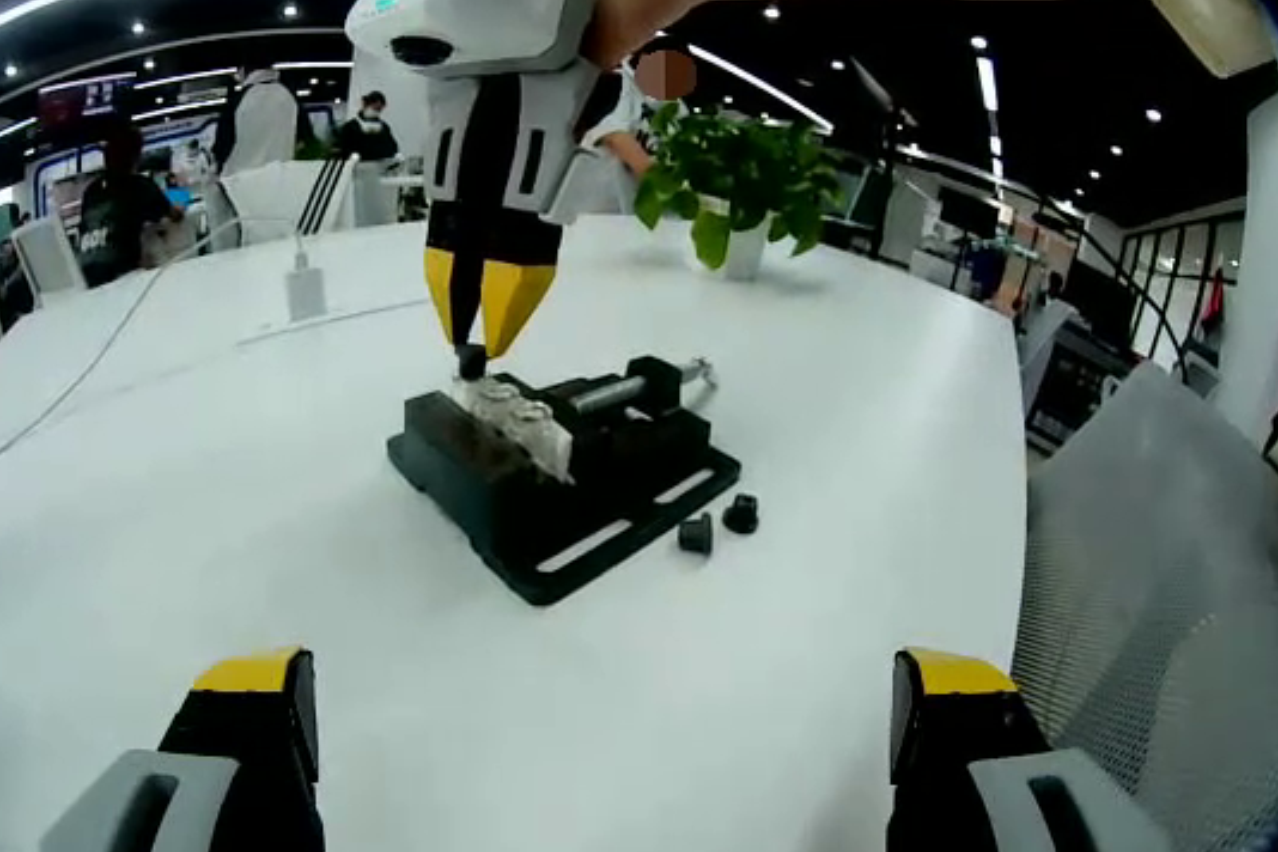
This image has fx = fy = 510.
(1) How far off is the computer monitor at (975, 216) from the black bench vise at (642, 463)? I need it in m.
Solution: 5.307 m
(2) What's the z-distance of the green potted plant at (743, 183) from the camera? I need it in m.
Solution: 0.662 m
